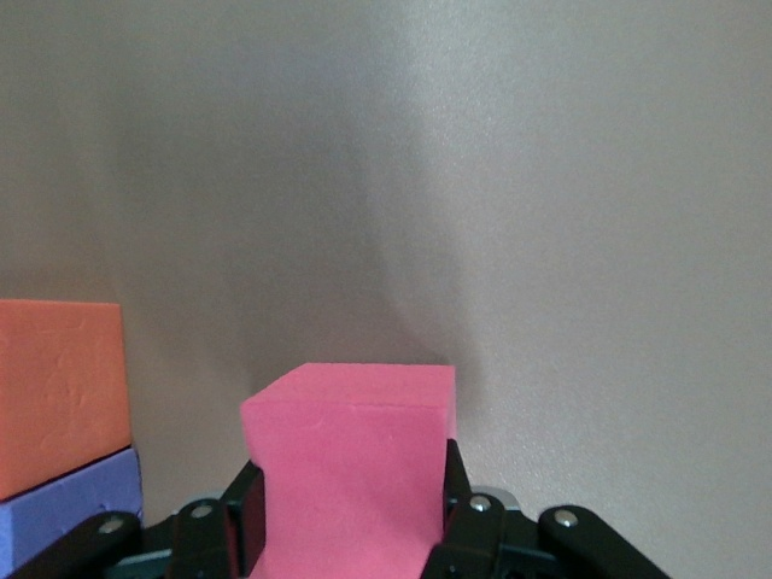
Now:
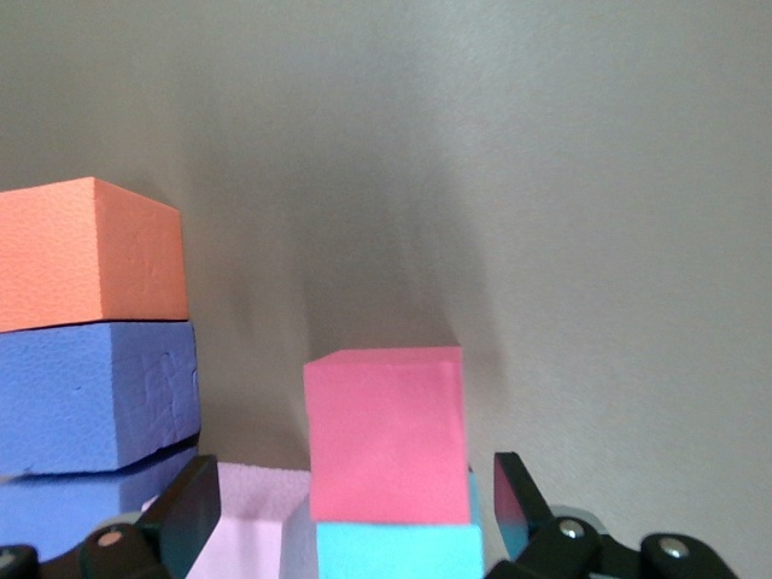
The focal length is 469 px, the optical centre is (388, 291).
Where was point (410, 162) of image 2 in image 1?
[415, 254]
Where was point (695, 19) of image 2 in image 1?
[753, 97]
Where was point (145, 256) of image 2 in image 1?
[70, 383]
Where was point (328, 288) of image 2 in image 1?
hidden
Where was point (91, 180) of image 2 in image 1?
out of view
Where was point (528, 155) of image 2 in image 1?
[559, 251]
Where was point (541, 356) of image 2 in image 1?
[571, 496]
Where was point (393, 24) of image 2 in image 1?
[395, 80]
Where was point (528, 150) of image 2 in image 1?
[559, 245]
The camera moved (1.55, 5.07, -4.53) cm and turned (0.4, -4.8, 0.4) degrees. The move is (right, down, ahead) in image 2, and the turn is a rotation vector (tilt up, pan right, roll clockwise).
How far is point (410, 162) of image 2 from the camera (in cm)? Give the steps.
In image 1: (415, 254)
Lens distortion: small
Without the rotation = (415, 254) rotated by (-0.4, 4.8, -0.4) degrees = (454, 257)
Disparity in y = 257 − 162 = 95 px
Pixels from centre = 257 − 291 = -34 px
Depth = (focal length × move down − pixels from centre × move ahead) / disparity = (469 × 5.07 − (-34) × (-4.53)) / 95 = (2377.83 − 154.02) / 95 = 2223.81 / 95 = 23.4 cm
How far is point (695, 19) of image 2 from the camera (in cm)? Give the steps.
In image 1: (753, 97)
Lens distortion: small
Without the rotation = (753, 97) rotated by (-0.4, 4.8, -0.4) degrees = (818, 84)
Disparity in x = 818 − 695 = 123 px
Pixels from centre = 818 − 388 = 430 px
Depth = (focal length × move right − pixels from centre × move ahead) / disparity = (469 × 1.55 − 430 × (-4.53)) / 123 = (726.95 − (-1947.9)) / 123 = 2674.85 / 123 = 21.7 cm
